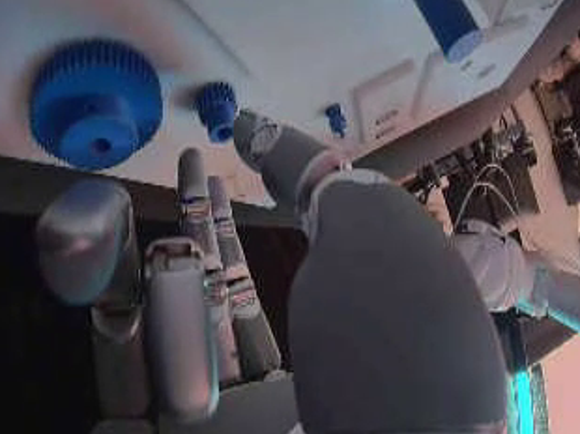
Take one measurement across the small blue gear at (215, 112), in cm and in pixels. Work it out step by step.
Actual size ≈ 2.1 cm
Endpoints: (200, 121), (237, 102)
Size in pixels = √((237 - 200)² + (121 - 102)²) = 42 px
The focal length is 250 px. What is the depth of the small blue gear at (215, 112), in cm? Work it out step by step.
Depth = focal length · actual size / size in pixels = 250 · 2.1 / 42 = 12.5 cm
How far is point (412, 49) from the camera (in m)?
0.148
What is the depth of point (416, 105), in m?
0.235
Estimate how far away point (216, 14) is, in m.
0.081
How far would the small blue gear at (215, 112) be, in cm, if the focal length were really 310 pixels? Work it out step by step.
Depth = focal length · actual size / size in pixels = 310 · 2.1 / 42 = 15.5 cm
